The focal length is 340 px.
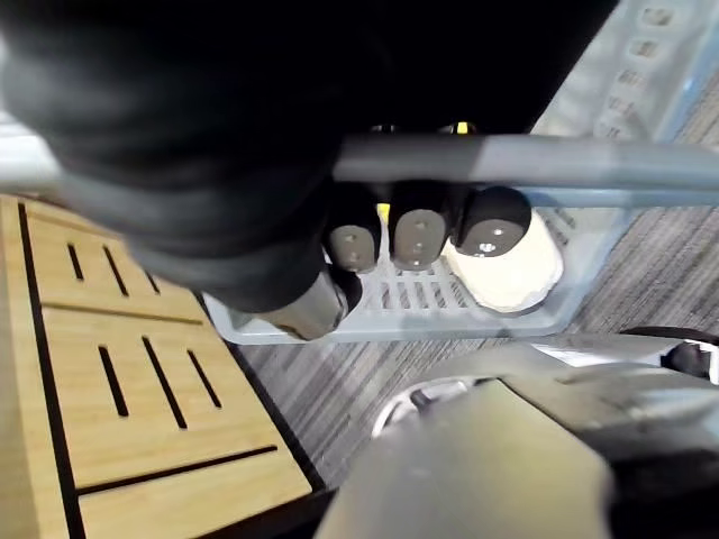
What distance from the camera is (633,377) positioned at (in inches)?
3.79

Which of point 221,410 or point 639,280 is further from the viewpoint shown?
point 221,410

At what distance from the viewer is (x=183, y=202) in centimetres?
5.1

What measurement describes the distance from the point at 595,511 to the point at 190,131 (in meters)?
0.13

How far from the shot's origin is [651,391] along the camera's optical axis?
89 mm

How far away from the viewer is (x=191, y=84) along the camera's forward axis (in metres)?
0.04

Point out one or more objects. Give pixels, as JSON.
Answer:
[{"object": "basket", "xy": [394, 319]}]

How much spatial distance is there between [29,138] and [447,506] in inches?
5.81

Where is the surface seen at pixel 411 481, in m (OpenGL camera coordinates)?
(0.021, -0.068, -0.116)

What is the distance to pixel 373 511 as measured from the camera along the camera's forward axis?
0.11 m

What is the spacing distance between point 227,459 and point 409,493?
2.537 feet

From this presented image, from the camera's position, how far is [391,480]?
4.68 inches

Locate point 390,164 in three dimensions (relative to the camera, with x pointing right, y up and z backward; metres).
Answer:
(0.009, 0.026, -0.073)

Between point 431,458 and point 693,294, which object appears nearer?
point 431,458

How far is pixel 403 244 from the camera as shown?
87 millimetres

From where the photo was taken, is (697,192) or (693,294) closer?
(697,192)

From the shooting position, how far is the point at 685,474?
0.335 feet

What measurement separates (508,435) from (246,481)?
805 mm
